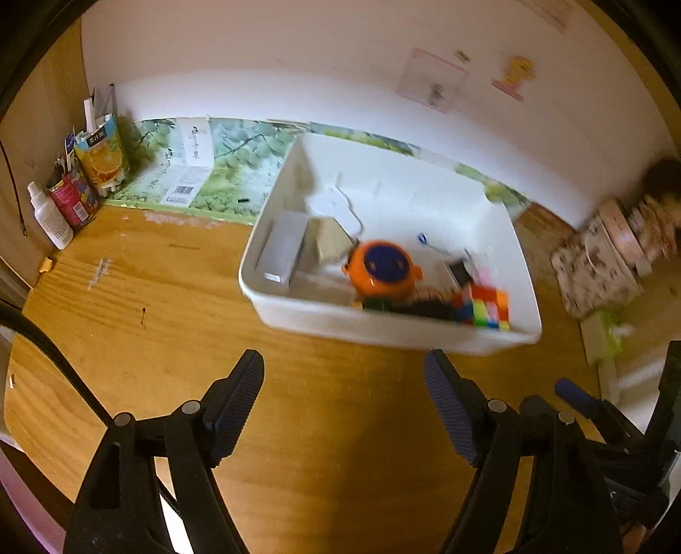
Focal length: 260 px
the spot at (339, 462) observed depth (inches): 8
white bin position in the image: (383, 330)
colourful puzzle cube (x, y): (485, 307)
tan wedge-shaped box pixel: (330, 241)
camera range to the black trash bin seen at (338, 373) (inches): can't see any black trash bin
